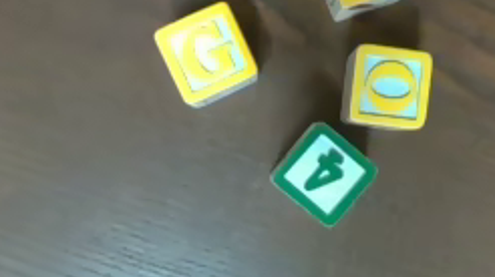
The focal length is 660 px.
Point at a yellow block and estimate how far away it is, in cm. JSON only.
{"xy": [206, 51], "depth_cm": 24.3}
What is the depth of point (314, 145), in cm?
24.8
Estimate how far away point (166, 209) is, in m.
0.273
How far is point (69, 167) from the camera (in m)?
0.268
